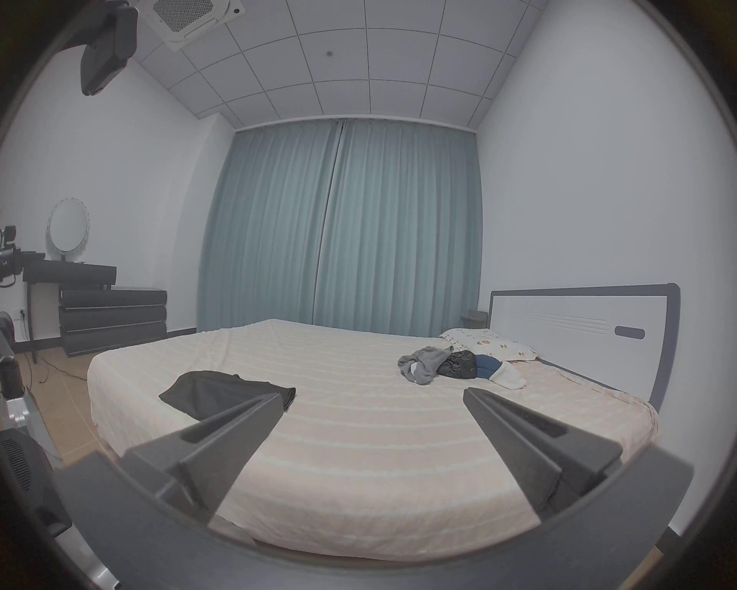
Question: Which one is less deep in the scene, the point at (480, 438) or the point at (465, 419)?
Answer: point at (480, 438)

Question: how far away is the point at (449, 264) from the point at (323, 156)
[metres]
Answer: 1.863

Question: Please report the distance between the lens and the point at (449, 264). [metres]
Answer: 1.935

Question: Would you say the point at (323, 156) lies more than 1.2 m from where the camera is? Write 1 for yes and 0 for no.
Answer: 1

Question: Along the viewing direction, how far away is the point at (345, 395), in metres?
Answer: 0.575

